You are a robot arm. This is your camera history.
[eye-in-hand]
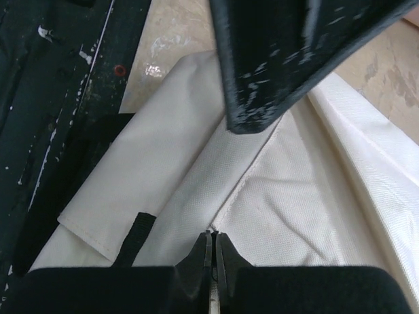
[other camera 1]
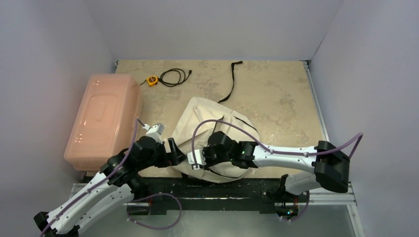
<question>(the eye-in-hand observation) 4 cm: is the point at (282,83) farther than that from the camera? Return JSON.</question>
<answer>{"answer": true}</answer>
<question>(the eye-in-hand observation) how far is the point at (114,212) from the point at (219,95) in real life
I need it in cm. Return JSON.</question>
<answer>{"answer_cm": 10.2}</answer>
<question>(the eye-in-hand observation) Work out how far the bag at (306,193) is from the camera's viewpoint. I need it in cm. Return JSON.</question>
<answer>{"answer_cm": 16.8}</answer>
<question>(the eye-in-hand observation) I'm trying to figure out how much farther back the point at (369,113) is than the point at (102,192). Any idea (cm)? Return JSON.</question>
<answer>{"answer_cm": 4.0}</answer>
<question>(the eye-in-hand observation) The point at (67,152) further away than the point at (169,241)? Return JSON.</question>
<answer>{"answer": true}</answer>
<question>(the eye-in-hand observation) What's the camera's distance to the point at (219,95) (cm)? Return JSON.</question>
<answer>{"answer_cm": 20.4}</answer>
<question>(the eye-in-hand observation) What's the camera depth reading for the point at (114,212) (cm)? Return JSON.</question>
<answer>{"answer_cm": 17.8}</answer>
